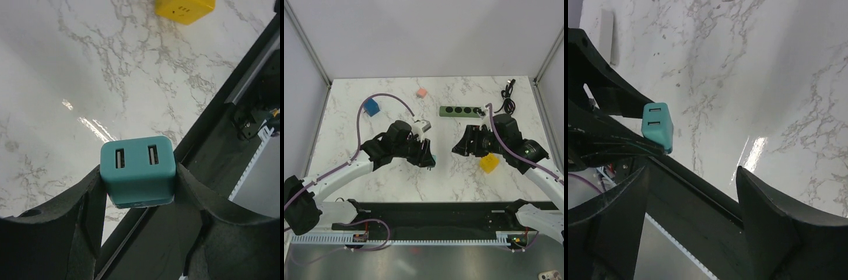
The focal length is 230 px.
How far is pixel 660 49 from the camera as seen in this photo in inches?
17.90

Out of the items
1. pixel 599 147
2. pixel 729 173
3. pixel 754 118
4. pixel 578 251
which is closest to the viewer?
pixel 578 251

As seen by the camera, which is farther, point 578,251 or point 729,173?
point 729,173

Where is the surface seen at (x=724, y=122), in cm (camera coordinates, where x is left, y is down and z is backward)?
(-2.7, -3.0, -38.6)

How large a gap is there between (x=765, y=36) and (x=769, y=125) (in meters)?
0.13

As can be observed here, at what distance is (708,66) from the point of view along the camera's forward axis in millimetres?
395

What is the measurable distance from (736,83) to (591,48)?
226 millimetres

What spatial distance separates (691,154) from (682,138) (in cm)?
3.7

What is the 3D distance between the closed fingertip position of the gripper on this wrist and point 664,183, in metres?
0.34

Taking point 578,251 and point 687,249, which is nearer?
point 578,251

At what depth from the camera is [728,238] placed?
0.39 meters

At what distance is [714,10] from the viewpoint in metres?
0.38

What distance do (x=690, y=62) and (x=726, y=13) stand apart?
101 millimetres

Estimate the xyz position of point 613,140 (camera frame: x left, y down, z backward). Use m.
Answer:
(0.087, 0.001, -0.206)

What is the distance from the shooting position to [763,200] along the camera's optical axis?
90 mm

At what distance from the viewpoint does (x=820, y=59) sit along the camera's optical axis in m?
0.30

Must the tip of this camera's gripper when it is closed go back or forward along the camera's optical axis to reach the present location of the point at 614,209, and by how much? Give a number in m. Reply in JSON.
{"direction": "back", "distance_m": 0.065}

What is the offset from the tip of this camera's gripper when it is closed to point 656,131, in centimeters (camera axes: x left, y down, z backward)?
(4.0, -3.0, -7.3)

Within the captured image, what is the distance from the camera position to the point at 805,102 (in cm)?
31.5

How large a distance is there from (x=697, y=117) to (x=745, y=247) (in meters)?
0.24

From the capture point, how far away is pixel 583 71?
0.682 feet

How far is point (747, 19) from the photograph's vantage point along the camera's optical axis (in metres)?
0.35

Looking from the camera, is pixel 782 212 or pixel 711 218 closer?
pixel 782 212

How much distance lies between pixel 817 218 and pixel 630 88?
215 mm

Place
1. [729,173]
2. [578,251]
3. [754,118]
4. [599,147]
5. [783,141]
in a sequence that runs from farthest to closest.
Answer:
[729,173], [754,118], [783,141], [599,147], [578,251]

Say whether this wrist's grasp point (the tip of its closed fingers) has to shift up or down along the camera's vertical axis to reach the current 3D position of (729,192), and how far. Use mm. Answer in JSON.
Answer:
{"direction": "down", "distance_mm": 69}

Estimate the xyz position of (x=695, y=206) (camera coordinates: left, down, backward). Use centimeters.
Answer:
(2.4, 12.6, -42.9)
